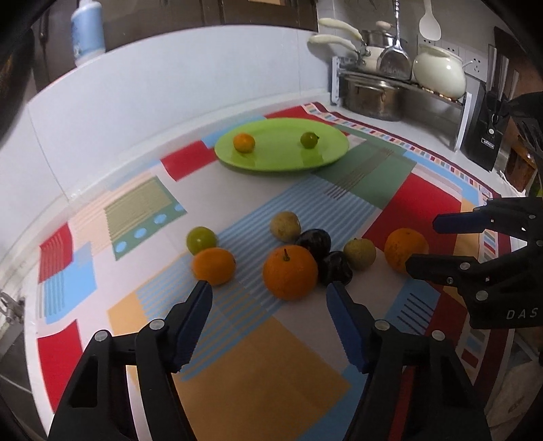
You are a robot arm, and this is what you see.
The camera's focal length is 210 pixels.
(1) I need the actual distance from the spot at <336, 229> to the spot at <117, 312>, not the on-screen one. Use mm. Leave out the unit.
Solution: 225
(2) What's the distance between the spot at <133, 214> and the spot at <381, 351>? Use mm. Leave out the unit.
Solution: 295
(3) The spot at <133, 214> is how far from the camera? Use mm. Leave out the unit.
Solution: 239
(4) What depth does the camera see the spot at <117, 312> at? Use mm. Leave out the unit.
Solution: 145
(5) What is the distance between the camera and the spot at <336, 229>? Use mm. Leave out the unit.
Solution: 195
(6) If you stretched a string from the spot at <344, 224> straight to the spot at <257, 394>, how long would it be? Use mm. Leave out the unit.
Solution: 167
